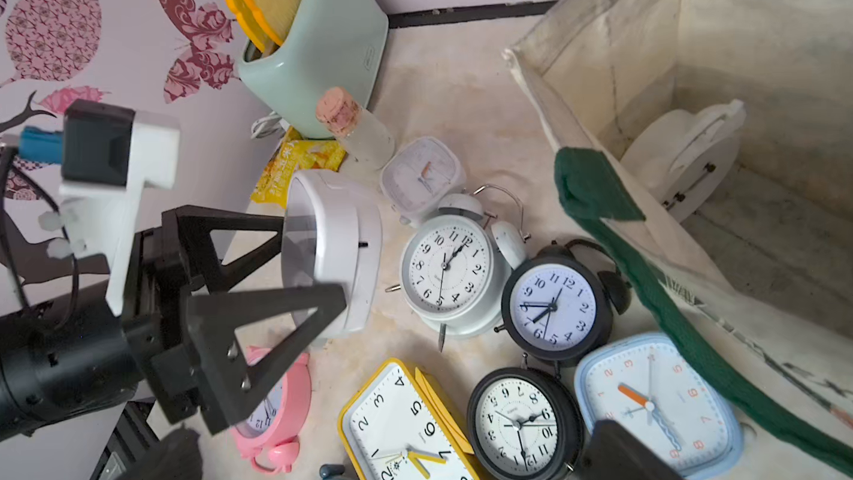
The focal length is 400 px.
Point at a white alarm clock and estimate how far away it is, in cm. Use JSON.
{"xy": [459, 264], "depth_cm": 40.8}
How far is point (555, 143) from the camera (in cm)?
19.4
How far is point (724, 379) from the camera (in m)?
0.23
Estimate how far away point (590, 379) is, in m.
0.32
